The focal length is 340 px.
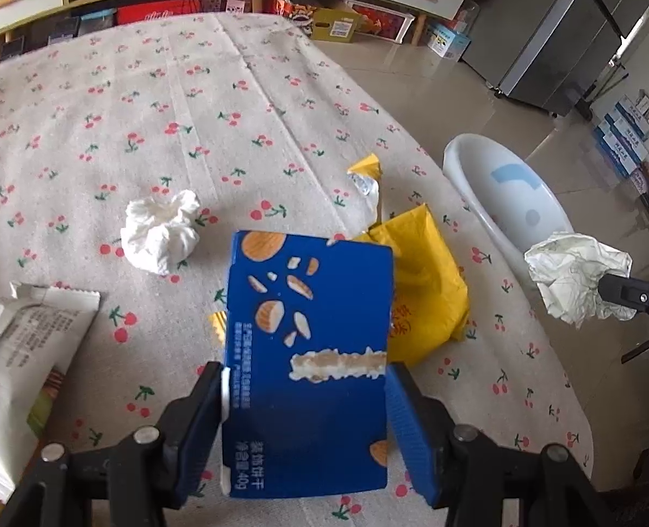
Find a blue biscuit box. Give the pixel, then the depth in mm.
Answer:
(310, 346), 106 mm

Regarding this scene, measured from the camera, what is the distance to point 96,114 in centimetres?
17.5

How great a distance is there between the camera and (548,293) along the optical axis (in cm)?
16.7

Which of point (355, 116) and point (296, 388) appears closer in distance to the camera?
point (296, 388)

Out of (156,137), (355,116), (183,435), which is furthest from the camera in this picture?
(355,116)

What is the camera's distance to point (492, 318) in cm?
19.1

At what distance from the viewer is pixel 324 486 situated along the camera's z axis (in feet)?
0.308

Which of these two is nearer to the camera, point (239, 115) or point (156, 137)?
point (156, 137)

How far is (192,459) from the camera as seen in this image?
67 mm

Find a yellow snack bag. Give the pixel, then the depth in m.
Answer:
(426,281), 0.154 m

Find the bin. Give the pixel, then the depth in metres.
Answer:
(507,189), 0.369 metres

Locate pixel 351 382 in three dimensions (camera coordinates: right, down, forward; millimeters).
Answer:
(9, 40, 106)

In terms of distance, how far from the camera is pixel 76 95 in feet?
0.589

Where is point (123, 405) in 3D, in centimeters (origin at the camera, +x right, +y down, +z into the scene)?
(-8.0, 5.6, 10.7)

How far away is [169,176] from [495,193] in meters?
0.373

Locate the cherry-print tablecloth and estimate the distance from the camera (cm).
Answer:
(208, 124), 19.4 cm

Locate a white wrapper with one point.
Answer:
(8, 346)

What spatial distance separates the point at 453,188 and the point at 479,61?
62.15 inches

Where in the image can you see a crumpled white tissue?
(160, 232)

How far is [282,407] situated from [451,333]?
91 mm

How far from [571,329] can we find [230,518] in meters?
0.927

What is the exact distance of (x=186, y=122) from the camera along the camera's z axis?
0.190m

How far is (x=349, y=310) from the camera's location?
0.112 meters
